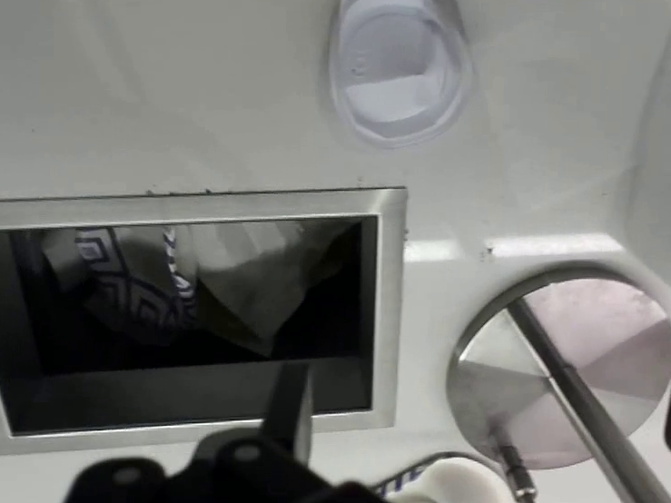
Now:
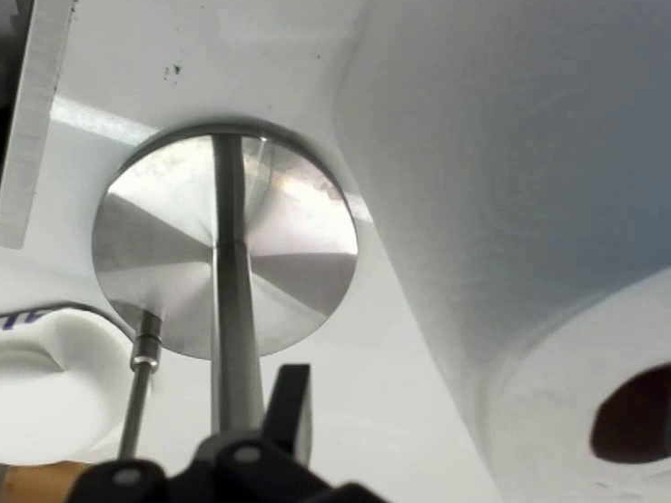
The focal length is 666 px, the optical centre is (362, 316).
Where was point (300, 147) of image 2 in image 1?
[604, 271]
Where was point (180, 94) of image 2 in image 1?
[496, 268]
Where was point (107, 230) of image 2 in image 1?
[462, 392]
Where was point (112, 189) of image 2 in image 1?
[461, 359]
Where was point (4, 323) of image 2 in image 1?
[395, 486]
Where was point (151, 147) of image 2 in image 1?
[483, 317]
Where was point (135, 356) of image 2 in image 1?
[516, 489]
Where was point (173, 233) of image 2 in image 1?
[516, 376]
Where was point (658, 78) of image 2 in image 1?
out of view
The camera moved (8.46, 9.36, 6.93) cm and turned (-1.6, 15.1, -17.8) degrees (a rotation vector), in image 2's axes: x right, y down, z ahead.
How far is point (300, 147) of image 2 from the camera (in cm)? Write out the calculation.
In image 1: (604, 271)
Lens distortion: small
Without the rotation = (604, 271) rotated by (1.6, -15.1, 17.8) degrees = (426, 301)
Disparity in y = 301 - 147 = 154 px
Pixels from centre = 301 - 316 = -15 px
Depth = (focal length · move down - pixels from centre · move ahead) / disparity = (666 · 9.36 - (-15) · 6.93) / 154 = (6233.76 - (-103.95)) / 154 = 6337.71 / 154 = 41.2 cm
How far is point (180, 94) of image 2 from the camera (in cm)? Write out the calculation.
In image 1: (496, 268)
Lens distortion: small
Without the rotation = (496, 268) rotated by (1.6, -15.1, 17.8) degrees = (332, 266)
Disparity in y = 266 - 94 = 172 px
Pixels from centre = 266 - 316 = -50 px
Depth = (focal length · move down - pixels from centre · move ahead) / disparity = (666 · 9.36 - (-50) · 6.93) / 172 = (6233.76 - (-346.5)) / 172 = 6580.26 / 172 = 38.3 cm
